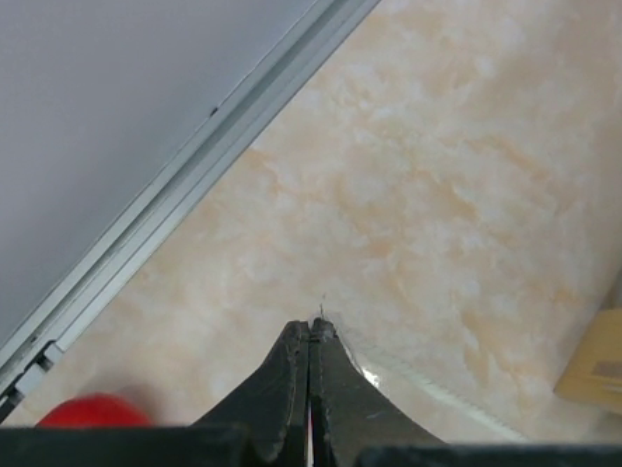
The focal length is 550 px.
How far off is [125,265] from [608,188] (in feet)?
1.113

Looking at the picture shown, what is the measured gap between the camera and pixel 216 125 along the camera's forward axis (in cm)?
44.0

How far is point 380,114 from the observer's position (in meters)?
0.387

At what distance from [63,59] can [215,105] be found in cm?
17.4

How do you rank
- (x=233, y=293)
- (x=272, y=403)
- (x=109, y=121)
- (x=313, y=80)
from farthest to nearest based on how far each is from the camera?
(x=313, y=80) → (x=233, y=293) → (x=109, y=121) → (x=272, y=403)

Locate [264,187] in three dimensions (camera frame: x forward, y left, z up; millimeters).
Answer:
(379, 32, 31)

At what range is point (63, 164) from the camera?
12.87 inches

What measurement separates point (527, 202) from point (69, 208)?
30.7cm

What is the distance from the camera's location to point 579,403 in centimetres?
32.3

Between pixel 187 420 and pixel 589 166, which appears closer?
pixel 187 420

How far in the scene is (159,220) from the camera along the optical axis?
0.411 meters

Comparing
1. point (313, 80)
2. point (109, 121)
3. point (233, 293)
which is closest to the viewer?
point (109, 121)

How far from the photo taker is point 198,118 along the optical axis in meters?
0.430

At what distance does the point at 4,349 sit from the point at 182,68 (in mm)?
247

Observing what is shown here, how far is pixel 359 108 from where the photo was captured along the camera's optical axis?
38.9 centimetres

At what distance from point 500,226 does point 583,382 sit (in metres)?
0.111

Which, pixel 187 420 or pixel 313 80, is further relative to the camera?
pixel 313 80

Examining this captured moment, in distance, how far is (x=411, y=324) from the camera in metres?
0.358

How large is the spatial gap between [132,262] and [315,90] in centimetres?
17.8

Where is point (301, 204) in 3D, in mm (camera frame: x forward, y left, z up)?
(376, 6, 20)

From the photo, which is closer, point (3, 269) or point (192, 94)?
point (3, 269)

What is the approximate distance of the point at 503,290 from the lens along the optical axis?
0.360 metres

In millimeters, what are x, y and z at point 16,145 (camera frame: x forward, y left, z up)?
(282, 152, 45)
